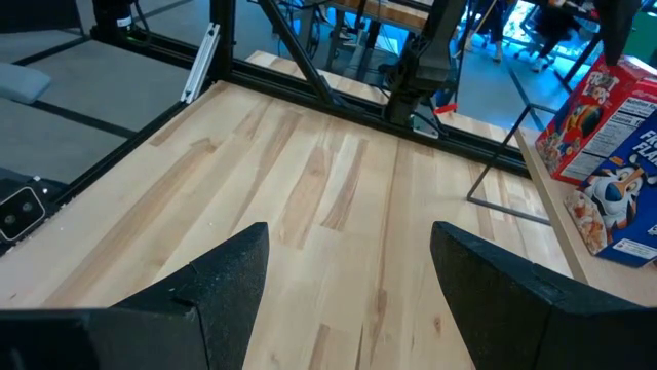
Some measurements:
- Say the red cereal box located at (610,104) is blown leftward. Does it drift toward the edge or the middle of the image?
= the middle
- If this photo were printed mirror-reversed across a two-page spread, which page would the blue cereal box located at (612,201) be on, left or right?
= left
- If you had to point to where the blue cereal box located at (612,201) isn't, would you point left or right of centre?
= left
